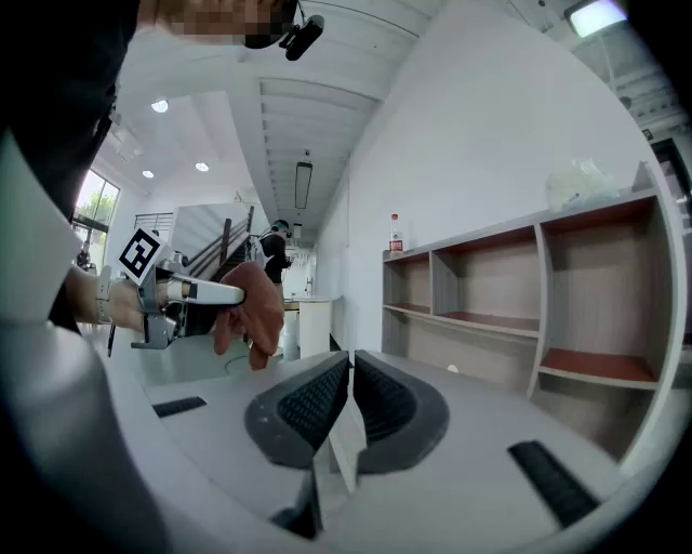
Say the depth of the cloth at column 250, row 313.
1) 0.7 ft
2) 1.1 ft
Answer: 1
Depth ordering question: the surface at column 315, row 218 in front of the surface at column 273, row 128 relative to the camera?
1) Yes
2) No
Answer: 2
From the camera, how far is the surface at column 481, row 275?
1) 1.0 ft
2) 1.4 ft
3) 0.6 ft
4) 0.4 ft
Answer: 2
When you look at this photo, can you tell me which of the two, the surface at column 243, row 229 or the surface at column 327, row 160, is positioned farther away from the camera that took it?
1) the surface at column 327, row 160
2) the surface at column 243, row 229
Answer: 2
Find out if the surface at column 305, row 224 is farther than 6.5 ft from the camera
1) Yes
2) No
Answer: 1
Quick one: depth of the surface at column 322, row 345?
1) 5.0 ft
2) 9.3 ft
Answer: 1
Q: distance between the surface at column 273, row 128 and the cloth at column 250, row 313?
1) 14.5 ft
2) 6.8 ft
Answer: 2
Next, the distance between the surface at column 481, row 275 and the surface at column 305, row 224.
1) 12.9 ft
2) 6.9 ft
Answer: 1
